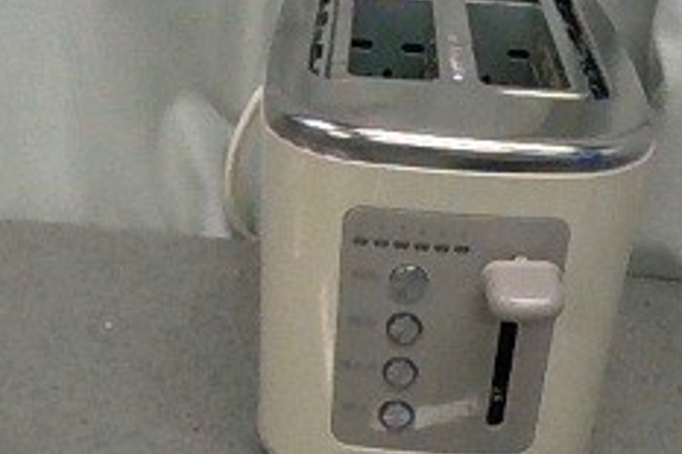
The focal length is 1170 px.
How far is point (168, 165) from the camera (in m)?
0.727
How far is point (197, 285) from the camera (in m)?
0.695
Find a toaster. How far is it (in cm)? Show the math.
Position in the image: (446, 373)
Edges: (260, 230), (632, 233)
Span in pixels = sqrt((632 - 260)^2 + (233 - 230)^2) = 372 px
Actual span ≈ 14.2 cm
Distance from the camera = focal length * actual span / span in pixels = 1170 * 14.2 / 372 = 44.7 cm
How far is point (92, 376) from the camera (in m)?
0.605
